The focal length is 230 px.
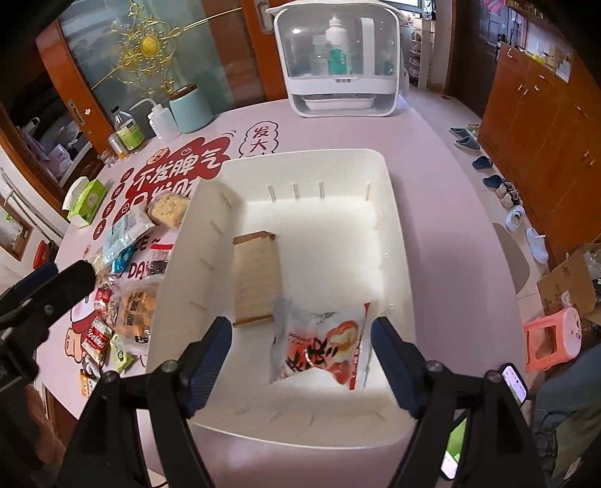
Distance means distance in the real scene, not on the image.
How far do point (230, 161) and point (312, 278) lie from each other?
0.20m

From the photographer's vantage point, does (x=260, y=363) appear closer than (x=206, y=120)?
Yes

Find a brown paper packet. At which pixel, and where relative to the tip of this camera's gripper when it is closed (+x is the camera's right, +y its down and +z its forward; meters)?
(256, 276), offset (-0.057, -0.014, 0.153)

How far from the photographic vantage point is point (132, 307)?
0.836 ft

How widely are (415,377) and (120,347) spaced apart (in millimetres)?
382

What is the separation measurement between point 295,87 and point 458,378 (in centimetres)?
52.8

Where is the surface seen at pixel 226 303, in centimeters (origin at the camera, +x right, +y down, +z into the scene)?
(-9.7, 5.8, 28.2)

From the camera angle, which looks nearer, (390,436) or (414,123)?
(390,436)

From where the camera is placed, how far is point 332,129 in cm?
43.6

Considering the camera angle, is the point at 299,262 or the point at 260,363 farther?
the point at 299,262

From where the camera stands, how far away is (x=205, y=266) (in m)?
0.29

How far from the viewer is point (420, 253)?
27.8cm

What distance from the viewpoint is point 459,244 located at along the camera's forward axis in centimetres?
27.4

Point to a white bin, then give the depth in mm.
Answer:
[394, 210], 211 mm

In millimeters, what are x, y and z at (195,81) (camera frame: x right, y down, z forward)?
(-332, -553, 501)

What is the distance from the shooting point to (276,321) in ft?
0.66

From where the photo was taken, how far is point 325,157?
276 mm

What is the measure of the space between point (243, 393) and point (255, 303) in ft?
0.36

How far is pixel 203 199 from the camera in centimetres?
28.5
